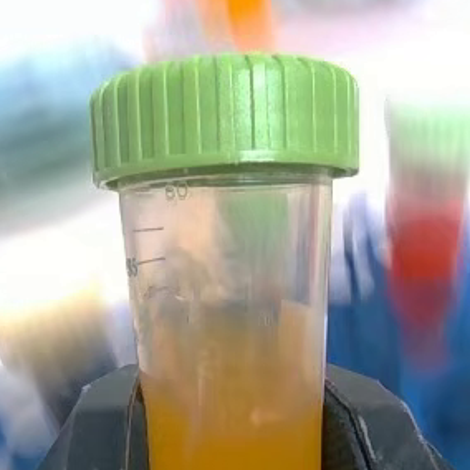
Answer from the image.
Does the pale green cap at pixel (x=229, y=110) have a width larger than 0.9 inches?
No

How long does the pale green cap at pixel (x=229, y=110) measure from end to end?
1.2 inches

